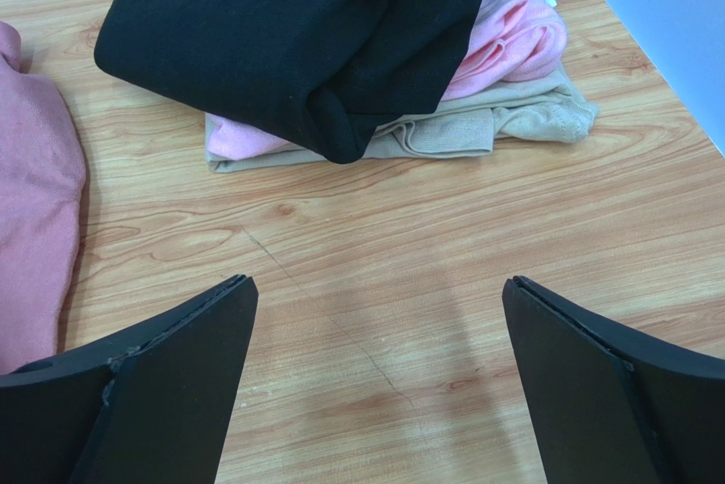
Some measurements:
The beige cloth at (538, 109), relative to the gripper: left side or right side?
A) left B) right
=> B
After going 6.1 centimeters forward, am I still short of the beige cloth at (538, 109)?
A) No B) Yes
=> B
